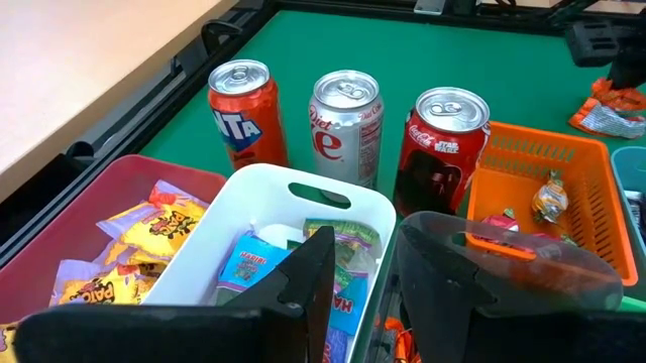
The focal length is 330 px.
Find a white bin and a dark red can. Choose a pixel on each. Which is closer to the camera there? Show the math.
White bin: pixel (256, 201), depth ≈ 29.6 cm
Dark red can: pixel (447, 132), depth ≈ 23.5 cm
Compare the depths: 23.5 < 29.6
Closer to the camera: dark red can
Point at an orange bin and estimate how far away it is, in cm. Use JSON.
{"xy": [526, 151], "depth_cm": 33.7}
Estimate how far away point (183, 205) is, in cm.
31.8
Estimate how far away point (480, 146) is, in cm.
24.4
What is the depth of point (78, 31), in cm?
60.6
